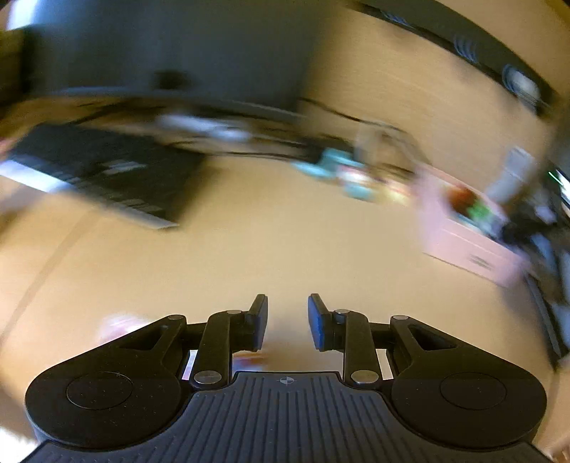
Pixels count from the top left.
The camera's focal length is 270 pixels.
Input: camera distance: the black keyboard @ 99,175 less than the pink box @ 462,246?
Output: yep
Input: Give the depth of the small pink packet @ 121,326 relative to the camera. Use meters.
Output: It's about 0.186 meters away.
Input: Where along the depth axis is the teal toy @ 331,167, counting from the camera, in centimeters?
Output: I'd say 43.0 centimeters.
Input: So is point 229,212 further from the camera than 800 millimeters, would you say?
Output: nope
